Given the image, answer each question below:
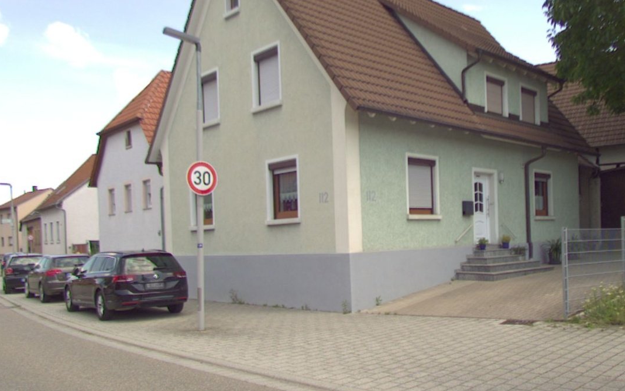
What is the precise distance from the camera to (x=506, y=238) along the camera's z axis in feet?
52.3

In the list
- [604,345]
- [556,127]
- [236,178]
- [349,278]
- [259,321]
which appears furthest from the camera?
[556,127]

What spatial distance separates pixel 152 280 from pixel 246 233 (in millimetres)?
3279

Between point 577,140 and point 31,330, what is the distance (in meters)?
16.8

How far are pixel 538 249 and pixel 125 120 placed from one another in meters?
17.1

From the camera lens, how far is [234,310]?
13.7 metres

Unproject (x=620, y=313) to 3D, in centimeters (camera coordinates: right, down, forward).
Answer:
(500, 185, 897)

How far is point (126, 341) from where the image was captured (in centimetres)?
982

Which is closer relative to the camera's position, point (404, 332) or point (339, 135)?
point (404, 332)

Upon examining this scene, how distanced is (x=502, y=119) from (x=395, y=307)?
7.07 meters

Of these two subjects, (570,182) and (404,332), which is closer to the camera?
(404,332)

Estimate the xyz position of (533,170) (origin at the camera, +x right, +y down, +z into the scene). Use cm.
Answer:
(688, -77, 1775)

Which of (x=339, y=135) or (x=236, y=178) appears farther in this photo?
(x=236, y=178)

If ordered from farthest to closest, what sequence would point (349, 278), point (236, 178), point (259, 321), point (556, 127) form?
point (556, 127)
point (236, 178)
point (349, 278)
point (259, 321)

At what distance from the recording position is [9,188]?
1329 inches

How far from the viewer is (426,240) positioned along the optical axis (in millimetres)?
14079

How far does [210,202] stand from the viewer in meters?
17.2

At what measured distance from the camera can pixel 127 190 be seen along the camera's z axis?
2581cm

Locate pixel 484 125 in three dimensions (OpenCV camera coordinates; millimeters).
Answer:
(4512, -1788, 15171)

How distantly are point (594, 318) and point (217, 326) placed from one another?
669cm

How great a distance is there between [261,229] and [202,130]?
3851 mm

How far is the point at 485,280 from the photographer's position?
1394 centimetres

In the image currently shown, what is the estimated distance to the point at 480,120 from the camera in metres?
15.3
